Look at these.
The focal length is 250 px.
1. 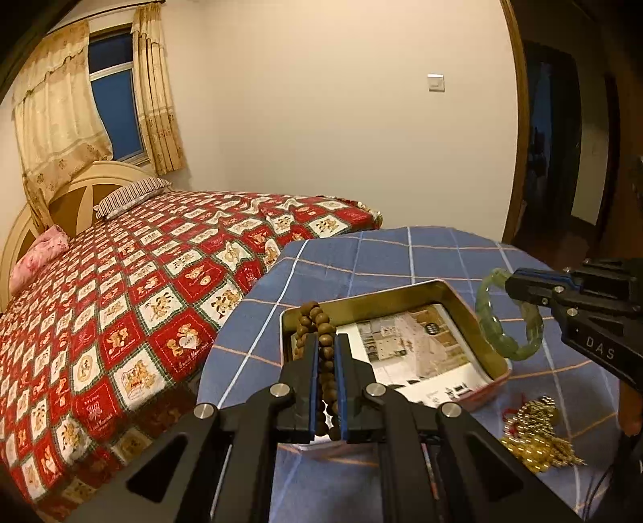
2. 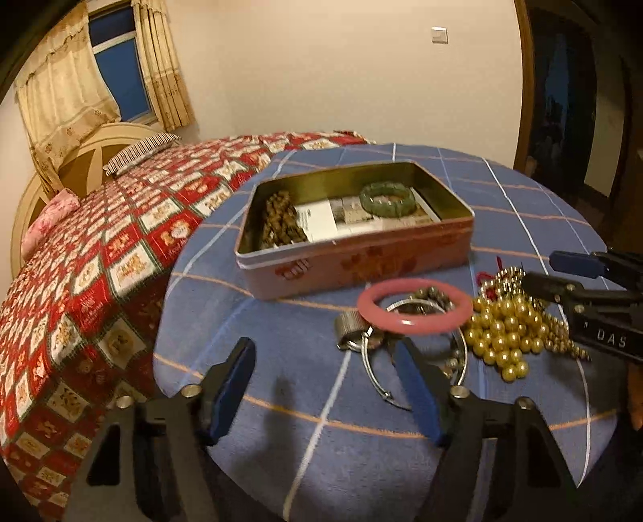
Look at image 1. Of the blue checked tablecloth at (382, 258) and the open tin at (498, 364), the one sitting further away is the blue checked tablecloth.
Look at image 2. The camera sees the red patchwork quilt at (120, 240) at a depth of 340 millimetres.
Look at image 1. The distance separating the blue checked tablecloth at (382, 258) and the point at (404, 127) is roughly 1149 millimetres.
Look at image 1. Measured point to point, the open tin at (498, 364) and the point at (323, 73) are 1699 millimetres apart.
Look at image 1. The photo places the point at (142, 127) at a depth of 1355 millimetres.
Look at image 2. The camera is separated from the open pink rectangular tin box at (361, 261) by 187 millimetres.
